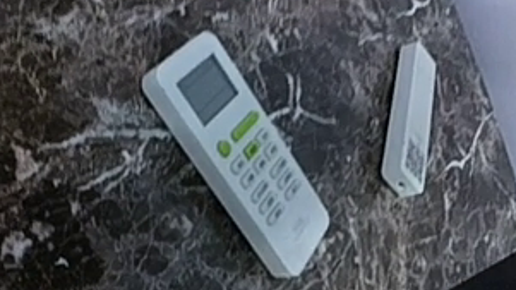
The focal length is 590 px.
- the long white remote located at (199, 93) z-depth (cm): 30
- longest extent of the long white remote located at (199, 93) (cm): 14
